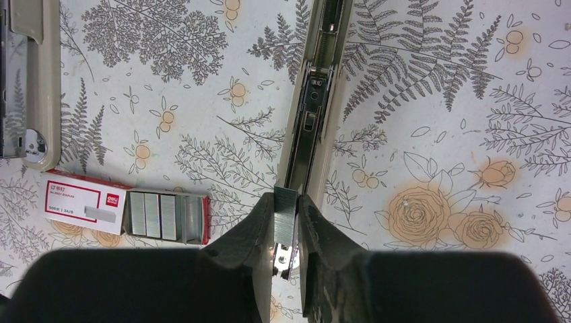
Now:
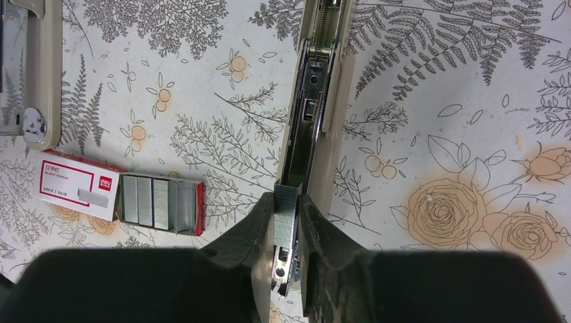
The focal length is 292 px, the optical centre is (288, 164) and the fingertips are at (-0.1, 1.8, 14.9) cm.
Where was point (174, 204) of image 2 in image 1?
[182, 217]
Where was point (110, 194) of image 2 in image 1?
[117, 210]
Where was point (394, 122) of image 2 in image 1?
[376, 141]
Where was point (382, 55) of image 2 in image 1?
[364, 85]
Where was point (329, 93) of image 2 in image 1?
[327, 108]
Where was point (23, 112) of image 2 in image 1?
[25, 135]
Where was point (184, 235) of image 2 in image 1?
[191, 244]
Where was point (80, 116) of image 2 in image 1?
[81, 136]
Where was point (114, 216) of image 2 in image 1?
[122, 230]
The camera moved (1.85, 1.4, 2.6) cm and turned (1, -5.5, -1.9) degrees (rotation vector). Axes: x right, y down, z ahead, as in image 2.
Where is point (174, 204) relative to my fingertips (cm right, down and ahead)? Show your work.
Same point in image 1: (182, 217)
Lens distortion: small
Without the rotation = (182, 217) rotated by (-1, 5.5, 1.9) degrees = (211, 218)
Shift in x = 211 − 174 = 37 px
Pixels from centre = 211 − 288 = -77 px
Depth = (focal length × move right − pixels from centre × move ahead) / shift = (292 × 1.85 − (-77) × 2.6) / 37 = (540.2 − (-200.2)) / 37 = 740.4 / 37 = 20.0 cm
Right of the camera = (x − centre x) × depth / focal length = (174 − 288) × 20.0 / 292 = -7.8 cm
Down from the camera = (y − centre y) × depth / focal length = (204 − 164) × 20.0 / 292 = 2.7 cm
Offset = (right, down, depth) − fingertips = (-7.8, 2.7, 20.0) − (-0.1, 1.8, 14.9) = (-7.7, 0.9, 5.1) cm
Is that point where the fingertips would close? no
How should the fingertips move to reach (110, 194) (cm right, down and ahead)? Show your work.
Same point in image 1: (117, 210)
Lens distortion: small
Without the rotation = (117, 210) rotated by (-1, 5.5, 1.9) degrees = (151, 208)
Shift in x = 151 − 110 = 41 px
Pixels from centre = 151 − 288 = -137 px
Depth = (focal length × move right − pixels from centre × move ahead) / shift = (292 × 1.85 − (-137) × 2.6) / 41 = (540.2 − (-356.2)) / 41 = 896.4 / 41 = 21.9 cm
Right of the camera ≈ -13.5 cm
Down from the camera ≈ 2.3 cm
Offset = (right, down, depth) − fingertips = (-13.5, 2.3, 21.9) − (-0.1, 1.8, 14.9) = (-13.4, 0.5, 7.0) cm
Is that point where the fingertips would close? no
